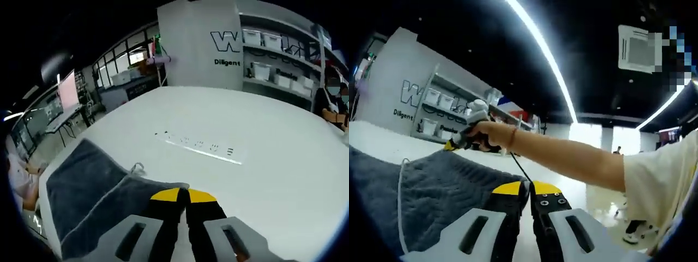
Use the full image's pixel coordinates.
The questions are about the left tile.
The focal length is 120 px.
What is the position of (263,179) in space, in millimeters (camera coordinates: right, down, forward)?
(178, 92, 189)

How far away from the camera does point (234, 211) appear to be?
15.6cm

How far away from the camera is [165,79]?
2486 millimetres

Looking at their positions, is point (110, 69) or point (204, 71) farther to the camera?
point (110, 69)

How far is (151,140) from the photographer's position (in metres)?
0.343

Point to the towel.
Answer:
[90, 188]

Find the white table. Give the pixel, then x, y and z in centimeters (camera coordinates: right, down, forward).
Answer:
(273, 164), at (22.5, 6.7, 21.2)

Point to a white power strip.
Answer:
(205,147)

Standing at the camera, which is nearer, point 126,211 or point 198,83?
point 126,211

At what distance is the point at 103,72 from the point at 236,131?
6.622 meters

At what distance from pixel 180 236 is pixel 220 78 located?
2523 mm

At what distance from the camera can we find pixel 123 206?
0.164 meters

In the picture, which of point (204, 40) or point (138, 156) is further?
point (204, 40)

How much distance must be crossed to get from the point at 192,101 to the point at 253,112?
0.971 feet

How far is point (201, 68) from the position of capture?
2112 mm

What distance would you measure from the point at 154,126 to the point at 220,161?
26.1 centimetres

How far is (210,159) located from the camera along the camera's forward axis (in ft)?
0.850

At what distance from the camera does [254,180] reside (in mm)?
195

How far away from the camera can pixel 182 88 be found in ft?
2.640

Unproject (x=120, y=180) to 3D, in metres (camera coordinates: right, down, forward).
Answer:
(-0.135, 0.098, 0.216)
